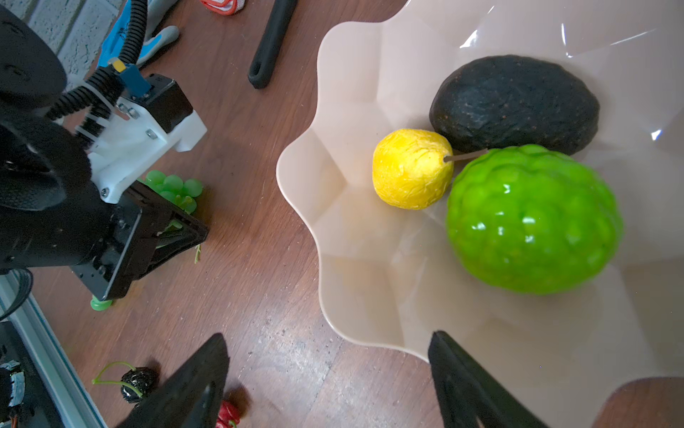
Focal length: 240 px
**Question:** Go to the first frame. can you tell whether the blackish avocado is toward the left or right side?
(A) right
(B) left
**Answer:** A

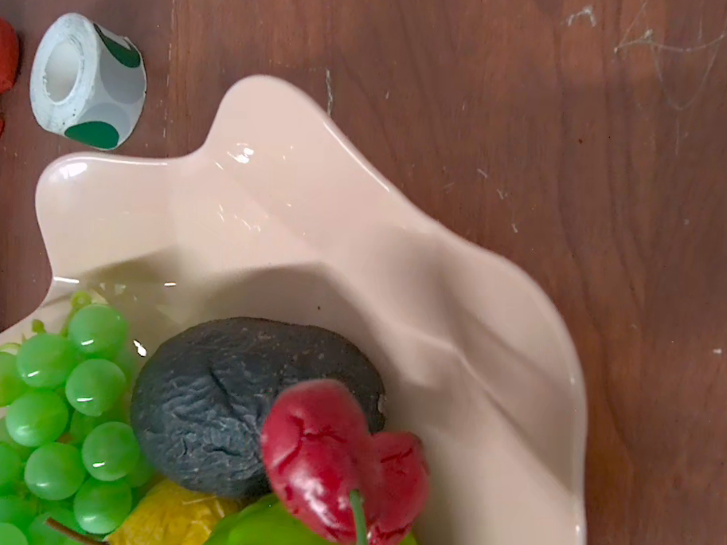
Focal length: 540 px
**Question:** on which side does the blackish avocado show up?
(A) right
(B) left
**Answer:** B

